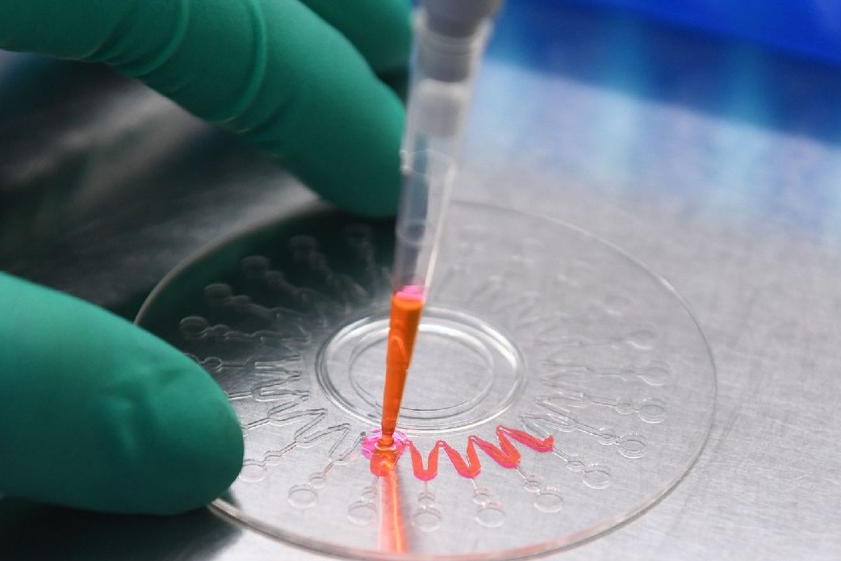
The estimate for the length of the orange liquid in pipette tip is 2.1 cm.
The orange liquid in pipette tip located at (399, 357) and the clear plastic disk located at (480, 389) are 1.9 cm apart.
